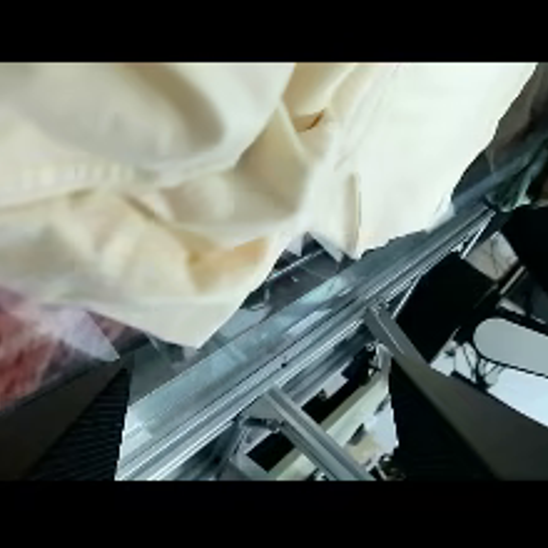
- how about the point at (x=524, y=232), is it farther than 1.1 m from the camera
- yes
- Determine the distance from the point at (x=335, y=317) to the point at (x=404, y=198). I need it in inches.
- 6.5 in
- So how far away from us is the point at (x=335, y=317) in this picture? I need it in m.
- 0.609 m
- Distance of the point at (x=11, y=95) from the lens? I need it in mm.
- 158 mm
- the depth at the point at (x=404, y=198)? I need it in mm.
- 493 mm
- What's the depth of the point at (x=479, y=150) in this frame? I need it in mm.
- 579 mm
